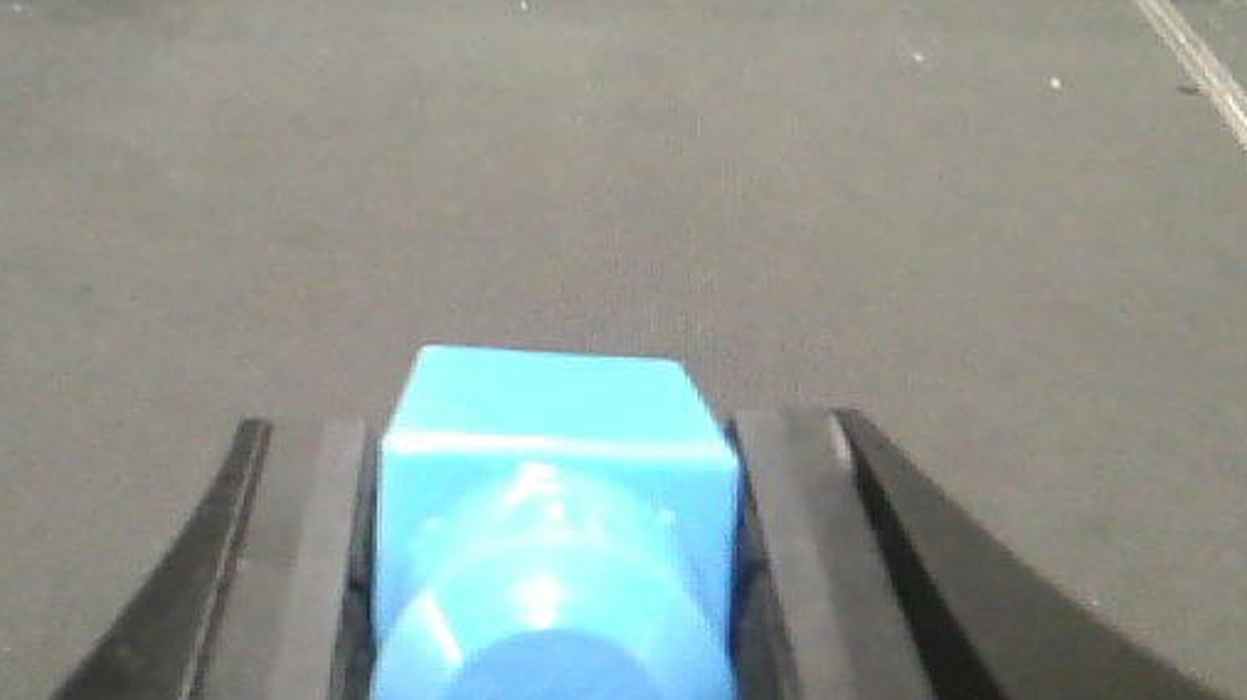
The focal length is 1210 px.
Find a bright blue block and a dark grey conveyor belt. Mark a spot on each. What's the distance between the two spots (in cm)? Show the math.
Bright blue block: pixel (550, 474), depth ≈ 10.2 cm
Dark grey conveyor belt: pixel (494, 141), depth ≈ 78.8 cm
Difference in the image plane ≈ 5.7 cm
Depth difference = 78.8 - 10.2 = 68.6 cm
Total distance = sqrt(difference in the image plane^2 + depth difference^2) = sqrt(5.7^2 + 68.6^2) = 68.8 cm
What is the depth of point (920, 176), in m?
0.75
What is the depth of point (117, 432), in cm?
55.5
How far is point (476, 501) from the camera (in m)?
0.10
